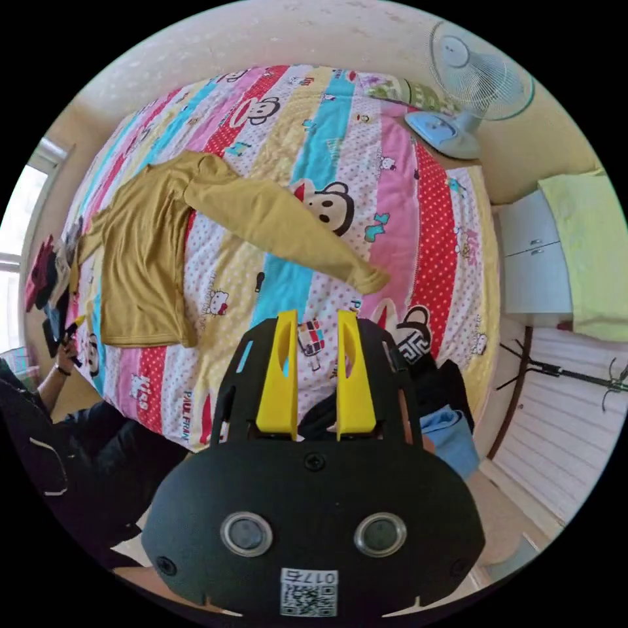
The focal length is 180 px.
The depth at the point at (381,298) is 0.368 m.
The segment joining the point at (466,241) and the point at (447,332) has a length of 0.245 m.
The distance from the camera to the point at (466,241) is 0.346 m.
